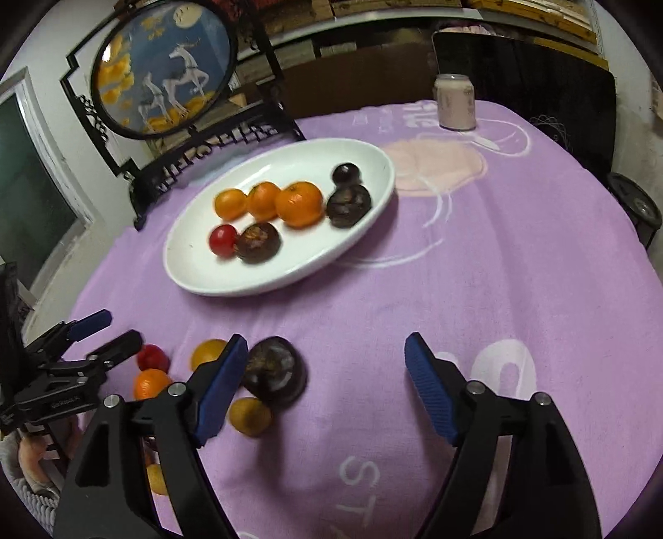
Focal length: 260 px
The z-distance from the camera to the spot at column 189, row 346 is 19 centimeters.
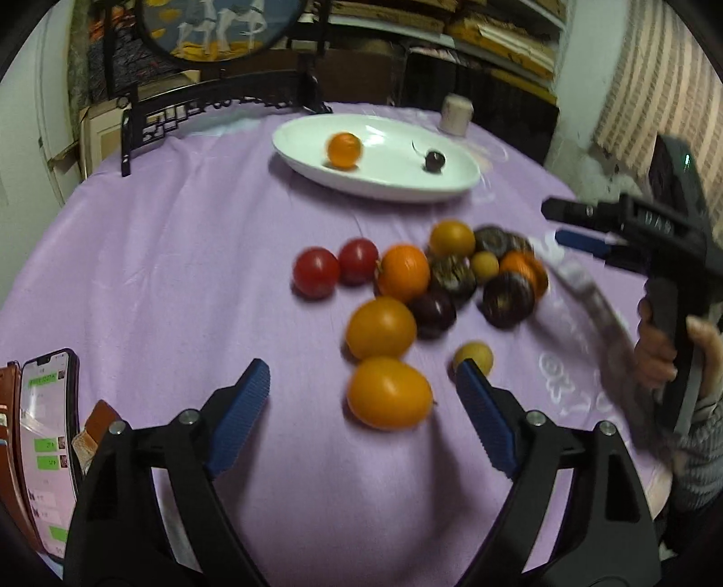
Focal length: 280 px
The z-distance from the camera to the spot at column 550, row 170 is 130 centimeters.
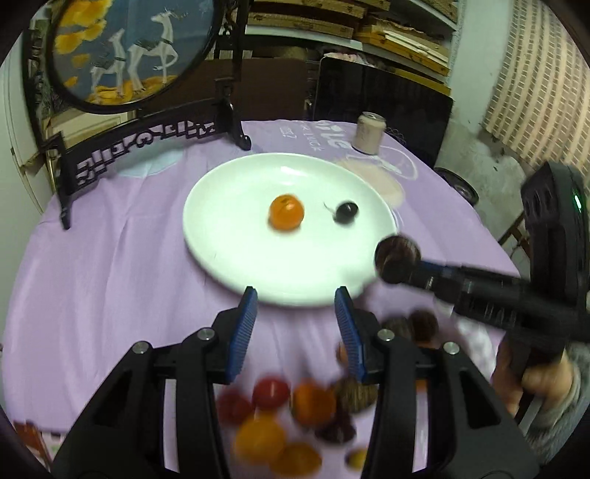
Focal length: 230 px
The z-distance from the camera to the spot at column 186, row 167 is 35 centimeters.
